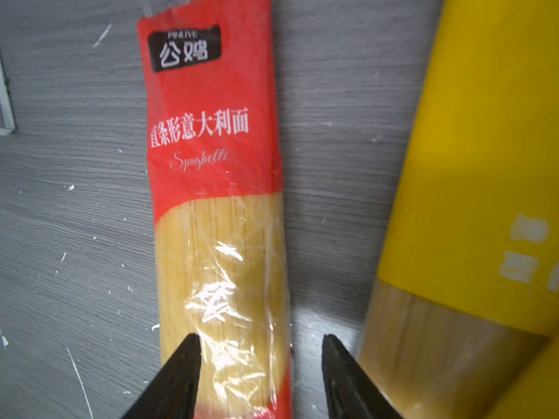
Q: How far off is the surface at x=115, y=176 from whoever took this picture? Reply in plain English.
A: From where the picture was taken, the surface at x=115, y=176 is about 17.3 centimetres away.
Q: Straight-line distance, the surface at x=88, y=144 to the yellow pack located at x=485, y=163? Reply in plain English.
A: Straight-line distance, the surface at x=88, y=144 to the yellow pack located at x=485, y=163: 25.0 centimetres.
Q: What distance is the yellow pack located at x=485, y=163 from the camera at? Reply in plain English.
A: Looking through the camera, the yellow pack located at x=485, y=163 is about 9.6 centimetres away.
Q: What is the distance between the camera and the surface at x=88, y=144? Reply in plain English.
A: The surface at x=88, y=144 sits 18.0 centimetres from the camera.
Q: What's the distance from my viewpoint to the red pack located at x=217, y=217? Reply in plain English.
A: From the viewpoint of this photo, the red pack located at x=217, y=217 is 12.0 centimetres away.
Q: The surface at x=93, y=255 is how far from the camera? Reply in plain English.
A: The surface at x=93, y=255 sits 18.1 centimetres from the camera.
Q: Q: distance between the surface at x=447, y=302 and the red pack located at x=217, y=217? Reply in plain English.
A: Measured in 3D, the distance from the surface at x=447, y=302 to the red pack located at x=217, y=217 is 10.6 centimetres.
